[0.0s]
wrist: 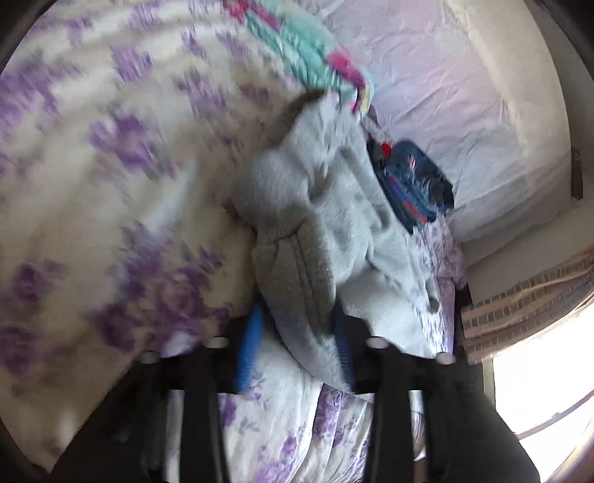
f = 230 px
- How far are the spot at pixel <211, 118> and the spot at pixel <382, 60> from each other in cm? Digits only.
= 77.1
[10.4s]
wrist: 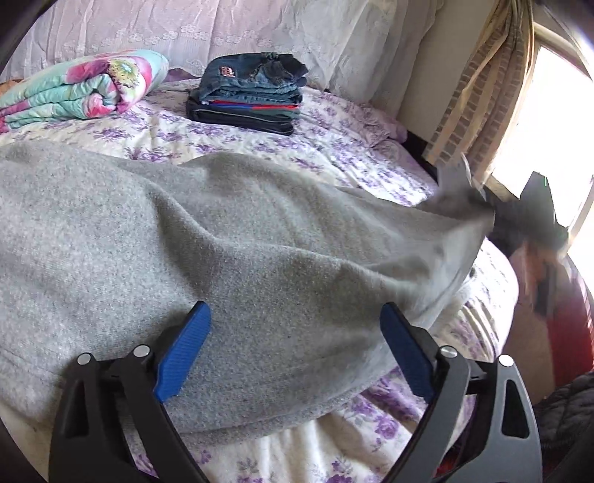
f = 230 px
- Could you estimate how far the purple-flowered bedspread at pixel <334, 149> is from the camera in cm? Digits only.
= 54.2
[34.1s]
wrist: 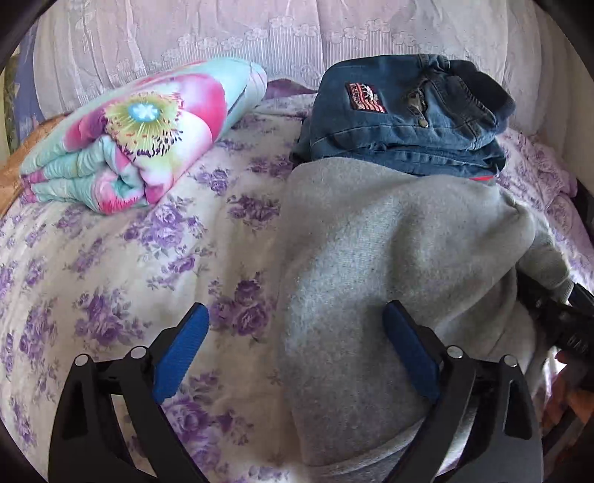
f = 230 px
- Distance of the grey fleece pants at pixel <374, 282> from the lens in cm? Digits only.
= 10.5
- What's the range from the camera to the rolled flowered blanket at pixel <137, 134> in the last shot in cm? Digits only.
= 15.0
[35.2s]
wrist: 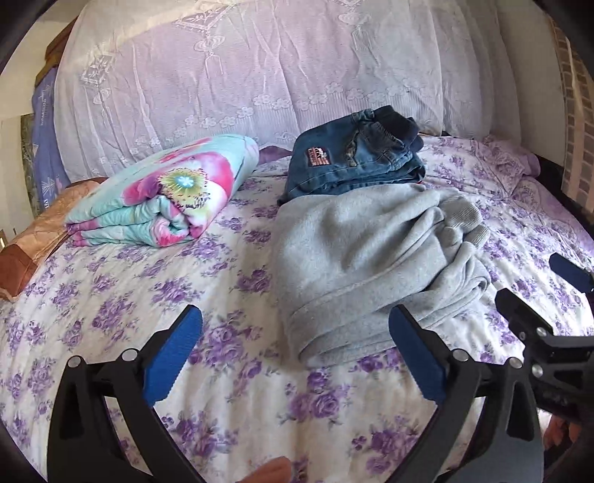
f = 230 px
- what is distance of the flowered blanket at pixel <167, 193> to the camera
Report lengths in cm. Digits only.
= 30.1
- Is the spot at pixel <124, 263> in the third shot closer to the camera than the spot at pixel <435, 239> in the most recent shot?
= Yep
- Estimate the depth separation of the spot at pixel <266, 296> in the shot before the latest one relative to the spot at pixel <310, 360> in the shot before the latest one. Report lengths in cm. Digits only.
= 5.9
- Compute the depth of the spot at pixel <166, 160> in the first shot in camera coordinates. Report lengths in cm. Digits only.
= 10.5
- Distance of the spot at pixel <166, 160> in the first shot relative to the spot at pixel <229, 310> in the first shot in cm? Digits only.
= 8.7
